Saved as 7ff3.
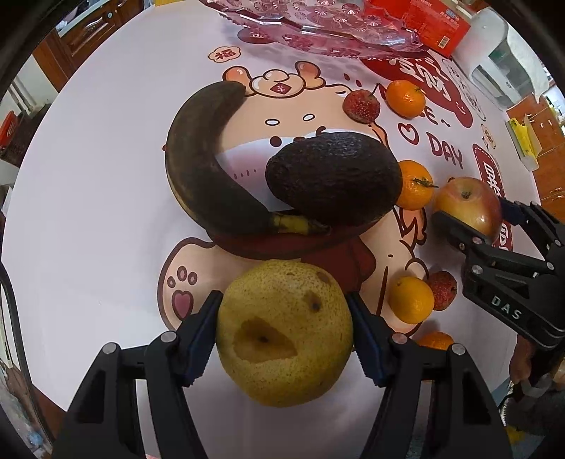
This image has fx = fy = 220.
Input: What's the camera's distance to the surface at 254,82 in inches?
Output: 6.4in
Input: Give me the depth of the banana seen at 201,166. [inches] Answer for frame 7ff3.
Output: 4.5in
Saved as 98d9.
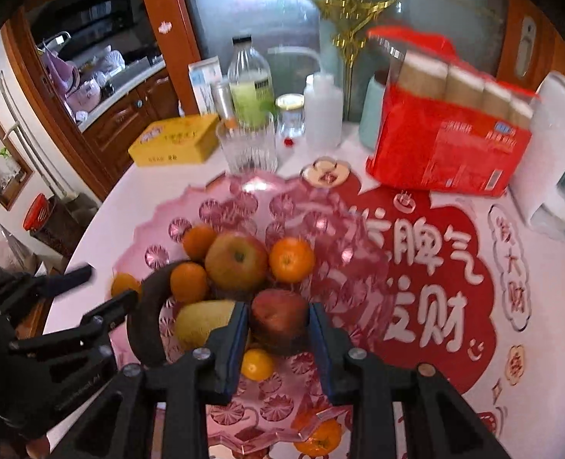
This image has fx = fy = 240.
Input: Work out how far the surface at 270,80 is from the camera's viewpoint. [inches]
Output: 13.6in
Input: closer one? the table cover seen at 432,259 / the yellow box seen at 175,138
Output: The table cover
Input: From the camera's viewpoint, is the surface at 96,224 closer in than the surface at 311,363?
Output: No
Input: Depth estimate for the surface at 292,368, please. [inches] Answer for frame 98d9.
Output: 7.3in
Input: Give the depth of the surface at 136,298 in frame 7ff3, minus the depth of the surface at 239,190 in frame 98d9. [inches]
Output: -6.0in
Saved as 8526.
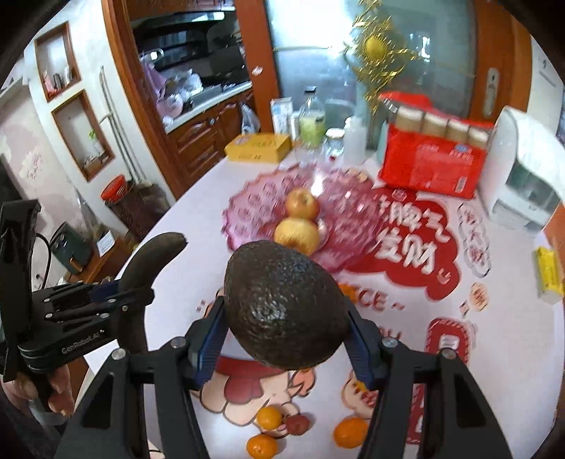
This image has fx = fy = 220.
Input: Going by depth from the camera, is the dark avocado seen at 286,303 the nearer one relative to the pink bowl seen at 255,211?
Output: Yes
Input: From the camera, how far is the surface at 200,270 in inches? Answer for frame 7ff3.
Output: 5.1in
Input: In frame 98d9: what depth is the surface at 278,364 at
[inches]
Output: 7.6in
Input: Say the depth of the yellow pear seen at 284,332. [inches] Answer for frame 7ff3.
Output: 3.0in
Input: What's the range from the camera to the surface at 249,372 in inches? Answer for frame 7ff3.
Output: 3.0in
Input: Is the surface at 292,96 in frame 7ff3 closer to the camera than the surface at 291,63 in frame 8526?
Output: Yes
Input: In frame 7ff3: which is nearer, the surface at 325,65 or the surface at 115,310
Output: The surface at 115,310
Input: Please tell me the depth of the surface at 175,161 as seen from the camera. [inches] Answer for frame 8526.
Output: 45.4in
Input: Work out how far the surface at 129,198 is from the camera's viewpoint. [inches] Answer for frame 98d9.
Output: 14.9in
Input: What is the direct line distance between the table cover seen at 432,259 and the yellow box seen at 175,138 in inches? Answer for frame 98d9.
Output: 17.9in
